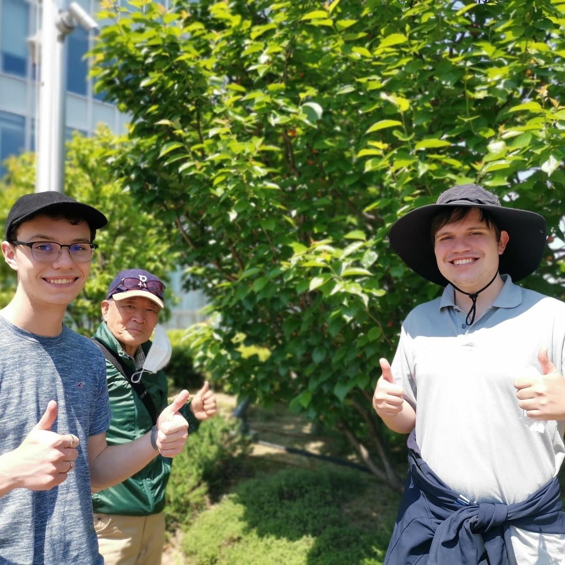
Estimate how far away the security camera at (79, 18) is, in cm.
430.1
